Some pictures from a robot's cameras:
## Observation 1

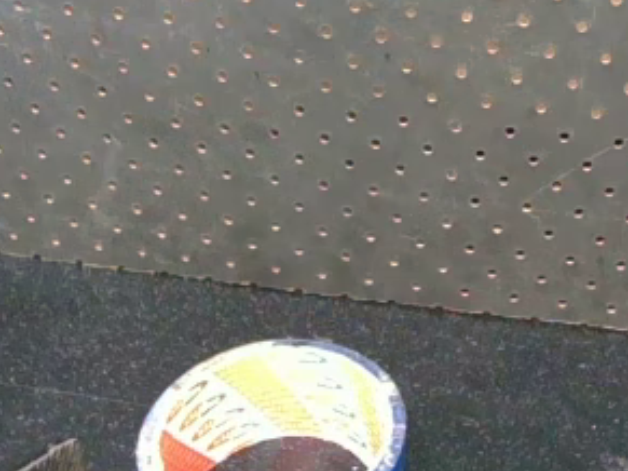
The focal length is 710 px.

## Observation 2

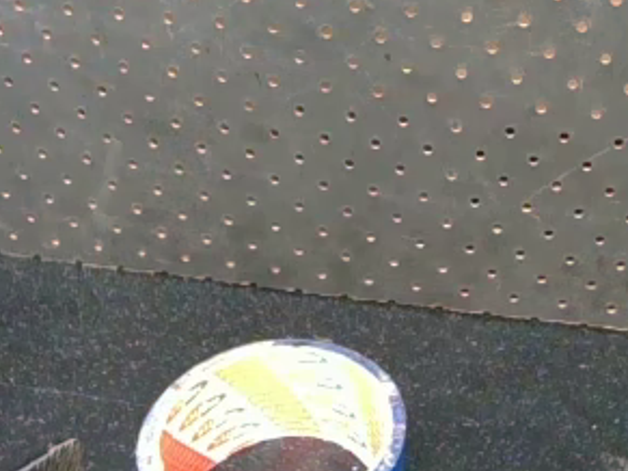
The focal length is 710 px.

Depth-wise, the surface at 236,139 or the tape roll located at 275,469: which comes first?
Looks like the tape roll located at 275,469.

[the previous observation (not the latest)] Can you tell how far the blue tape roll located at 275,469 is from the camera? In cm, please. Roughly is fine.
I'd say 29 cm.

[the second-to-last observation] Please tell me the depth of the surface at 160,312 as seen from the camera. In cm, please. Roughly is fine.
Depth: 39 cm.

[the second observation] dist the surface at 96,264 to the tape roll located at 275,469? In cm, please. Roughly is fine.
19 cm

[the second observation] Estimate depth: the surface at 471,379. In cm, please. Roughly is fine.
Roughly 33 cm.

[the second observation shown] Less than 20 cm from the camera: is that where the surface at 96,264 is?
no

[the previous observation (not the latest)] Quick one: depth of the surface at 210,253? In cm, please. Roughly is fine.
The surface at 210,253 sits about 40 cm away.

